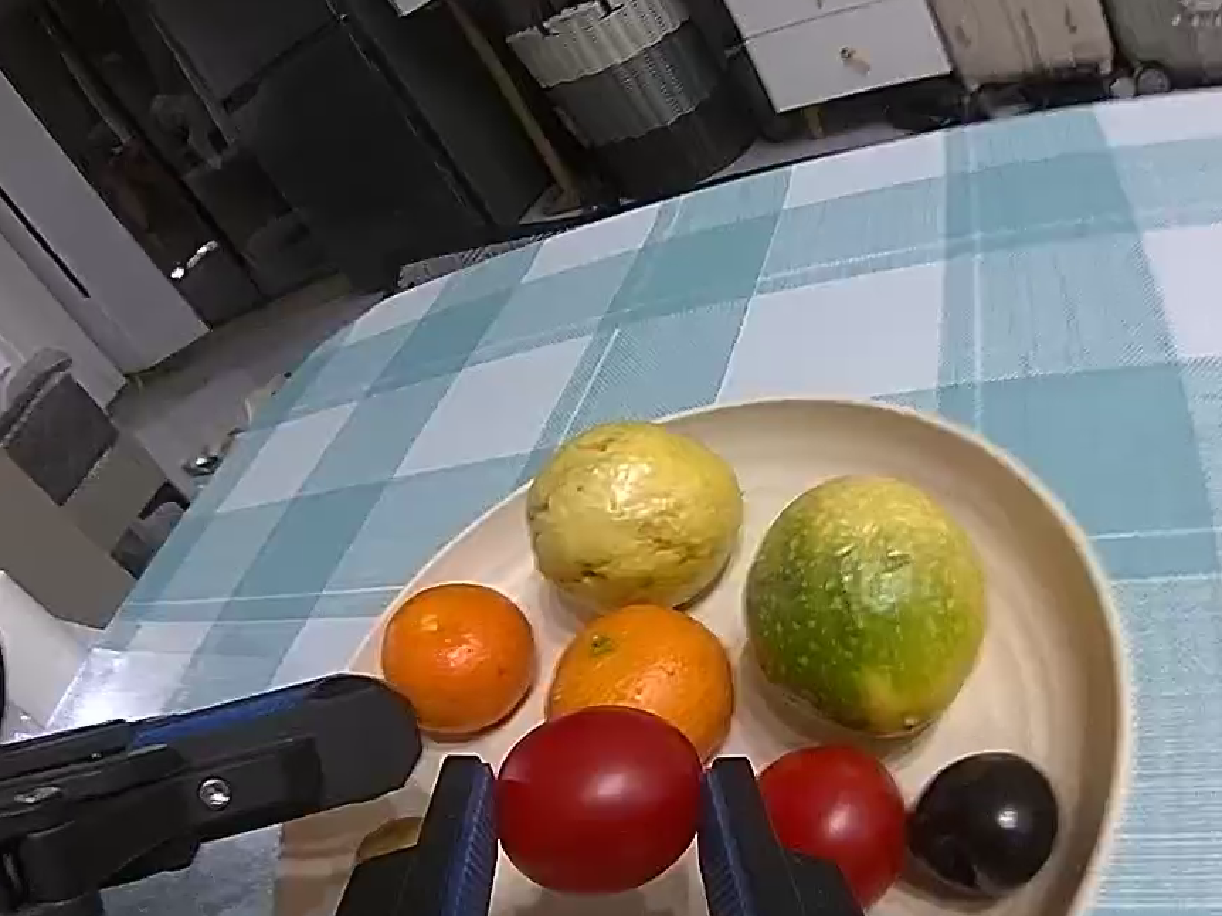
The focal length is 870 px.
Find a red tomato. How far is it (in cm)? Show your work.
Location: (604, 787)
Edge pixels: (598, 708), (598, 894)
Apparent span = 894 - 708 = 186 px
True span ~ 2.7 cm
Depth = focal length * true span / apparent span = 870 * 2.7 / 186 = 12.6 cm
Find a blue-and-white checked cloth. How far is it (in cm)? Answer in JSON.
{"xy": [1218, 257], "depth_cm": 21.0}
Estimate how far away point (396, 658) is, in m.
0.222
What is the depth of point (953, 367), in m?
0.240
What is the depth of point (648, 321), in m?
0.348
